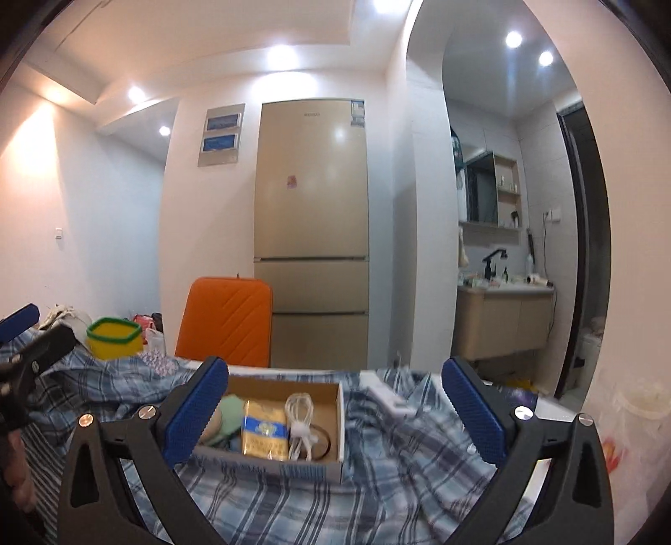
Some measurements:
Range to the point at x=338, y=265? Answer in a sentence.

The point at x=338, y=265 sits 1.13 m from the camera.

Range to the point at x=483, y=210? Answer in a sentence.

The point at x=483, y=210 sits 1.59 m from the camera.

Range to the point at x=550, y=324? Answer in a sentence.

The point at x=550, y=324 sits 1.32 m from the camera.

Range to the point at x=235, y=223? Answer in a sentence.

The point at x=235, y=223 sits 1.59 m from the camera.

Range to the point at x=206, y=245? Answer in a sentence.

The point at x=206, y=245 sits 1.60 m from the camera.

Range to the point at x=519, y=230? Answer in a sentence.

The point at x=519, y=230 sits 1.65 m from the camera.

